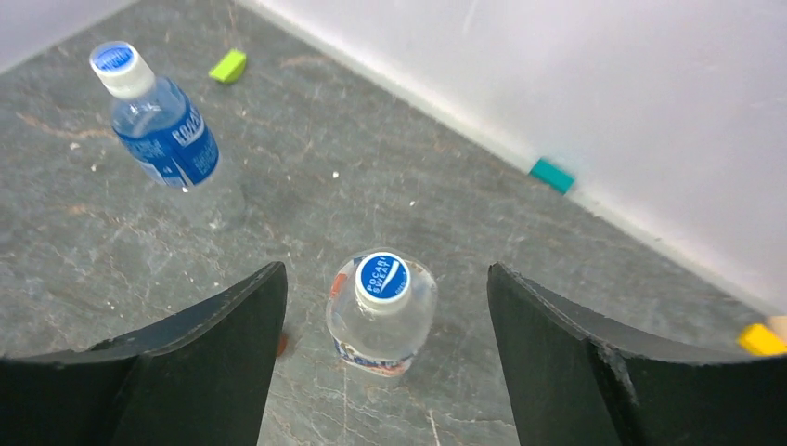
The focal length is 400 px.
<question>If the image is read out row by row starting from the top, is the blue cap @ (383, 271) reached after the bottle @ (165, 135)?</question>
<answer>Yes.</answer>
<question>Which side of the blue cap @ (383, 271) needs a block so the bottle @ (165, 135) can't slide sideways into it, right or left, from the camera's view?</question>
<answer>Left.</answer>
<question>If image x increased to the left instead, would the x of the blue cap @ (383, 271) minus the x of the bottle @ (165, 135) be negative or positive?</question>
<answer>Negative.</answer>
